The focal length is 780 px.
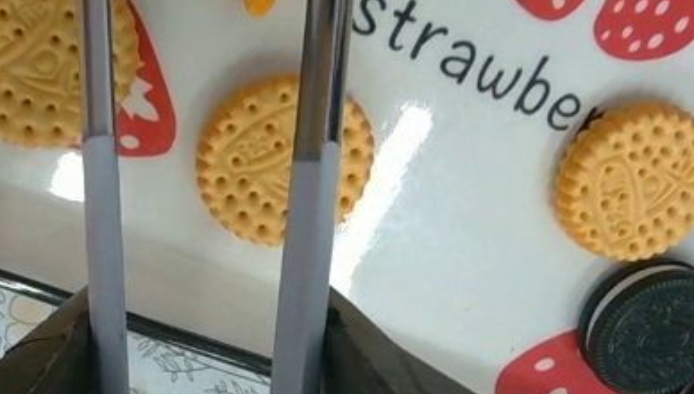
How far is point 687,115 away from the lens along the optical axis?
0.782 ft

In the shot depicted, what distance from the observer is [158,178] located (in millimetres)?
210

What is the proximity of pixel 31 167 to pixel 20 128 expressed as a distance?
0.019 meters

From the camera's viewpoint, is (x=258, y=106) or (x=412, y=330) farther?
(x=412, y=330)

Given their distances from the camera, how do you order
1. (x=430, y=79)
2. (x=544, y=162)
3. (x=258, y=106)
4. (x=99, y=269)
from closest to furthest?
(x=99, y=269)
(x=258, y=106)
(x=430, y=79)
(x=544, y=162)

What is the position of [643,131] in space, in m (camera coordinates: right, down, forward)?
(0.081, -0.018, 0.234)

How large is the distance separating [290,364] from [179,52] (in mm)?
108

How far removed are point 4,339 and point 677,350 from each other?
212 millimetres

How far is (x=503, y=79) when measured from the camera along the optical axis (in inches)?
8.99

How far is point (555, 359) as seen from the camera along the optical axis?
0.274 metres

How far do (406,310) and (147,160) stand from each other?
96 mm

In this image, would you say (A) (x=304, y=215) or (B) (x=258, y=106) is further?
(B) (x=258, y=106)

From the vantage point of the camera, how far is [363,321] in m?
0.120

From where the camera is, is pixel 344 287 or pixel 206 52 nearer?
pixel 206 52

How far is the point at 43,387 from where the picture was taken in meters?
0.087

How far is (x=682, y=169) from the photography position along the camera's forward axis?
24.4cm

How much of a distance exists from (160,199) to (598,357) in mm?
149

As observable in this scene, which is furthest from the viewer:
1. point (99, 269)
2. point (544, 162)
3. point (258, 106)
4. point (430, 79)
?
point (544, 162)

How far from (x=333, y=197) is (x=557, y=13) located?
12.9 cm

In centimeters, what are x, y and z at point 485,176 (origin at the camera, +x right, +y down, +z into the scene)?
(4.0, -0.6, 23.9)

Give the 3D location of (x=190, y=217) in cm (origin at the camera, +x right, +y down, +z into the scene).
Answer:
(-4.5, 0.6, 21.8)

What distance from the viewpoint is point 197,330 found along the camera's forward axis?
0.767 ft

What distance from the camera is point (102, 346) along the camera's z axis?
11.2cm
